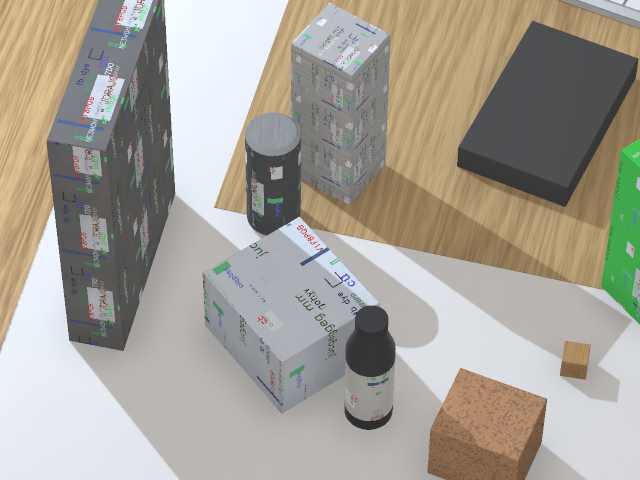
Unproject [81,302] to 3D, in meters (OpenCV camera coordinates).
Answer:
(-0.223, 0.058, 2.564)

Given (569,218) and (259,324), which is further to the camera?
(569,218)

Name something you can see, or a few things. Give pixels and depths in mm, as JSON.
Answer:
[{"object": "can", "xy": [272, 172], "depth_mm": 2612}]

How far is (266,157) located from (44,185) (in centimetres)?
101.9

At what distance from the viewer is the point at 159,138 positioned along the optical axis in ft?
8.520

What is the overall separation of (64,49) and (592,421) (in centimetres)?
135.6

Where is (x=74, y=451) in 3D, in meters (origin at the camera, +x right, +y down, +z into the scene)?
(-0.227, 0.196, 2.545)

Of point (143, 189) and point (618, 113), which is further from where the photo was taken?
point (618, 113)

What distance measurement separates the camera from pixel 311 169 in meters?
2.716

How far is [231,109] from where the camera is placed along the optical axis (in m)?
2.796

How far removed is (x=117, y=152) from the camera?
2.421 metres

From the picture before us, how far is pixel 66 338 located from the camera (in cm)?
262.2

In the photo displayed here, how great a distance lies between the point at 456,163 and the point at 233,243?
9.59 inches

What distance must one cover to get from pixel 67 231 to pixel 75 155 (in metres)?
0.114

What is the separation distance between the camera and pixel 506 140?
273.1 cm

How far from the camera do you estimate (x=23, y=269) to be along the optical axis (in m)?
3.484

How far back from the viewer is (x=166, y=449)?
2.547 meters
